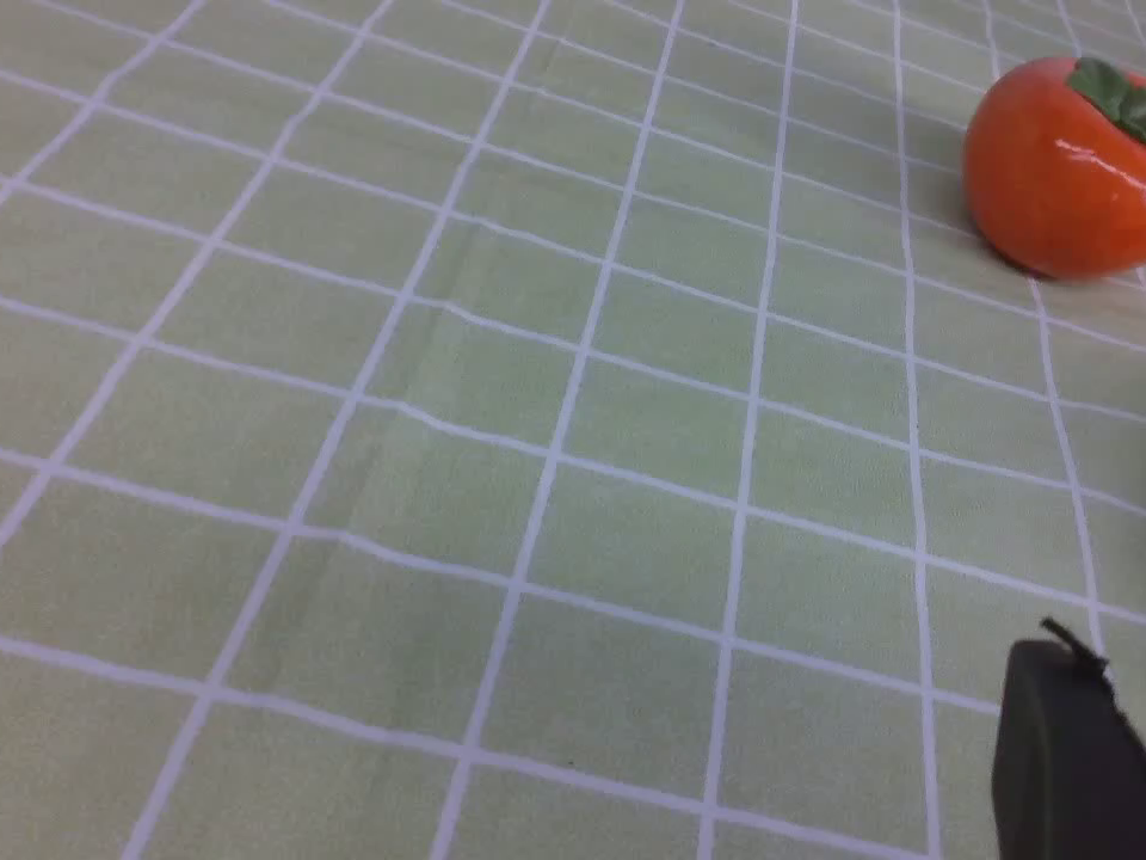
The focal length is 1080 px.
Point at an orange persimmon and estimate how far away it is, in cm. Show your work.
Pixel: (1088, 151)
Endpoints: (1088, 57), (1088, 277)
Span in the image = 277 - 57 = 220 px
Physical span: about 7.2 cm
Depth = focal length * physical span / span in the image = 1080 * 7.2 / 220 = 35.3 cm
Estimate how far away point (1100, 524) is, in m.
0.293
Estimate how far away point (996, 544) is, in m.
0.276
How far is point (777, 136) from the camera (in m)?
0.378
